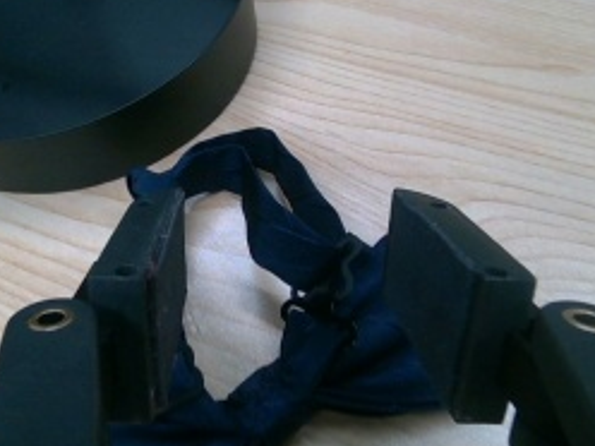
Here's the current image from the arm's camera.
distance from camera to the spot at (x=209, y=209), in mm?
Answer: 174 mm
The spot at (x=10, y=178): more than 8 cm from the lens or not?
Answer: Yes
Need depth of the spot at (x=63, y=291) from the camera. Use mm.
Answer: 160 mm
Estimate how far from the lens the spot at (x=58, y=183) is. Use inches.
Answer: 6.9 in
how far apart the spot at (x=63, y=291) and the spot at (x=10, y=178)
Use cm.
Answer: 4.7 cm
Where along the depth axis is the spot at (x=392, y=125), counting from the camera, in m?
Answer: 0.189 m
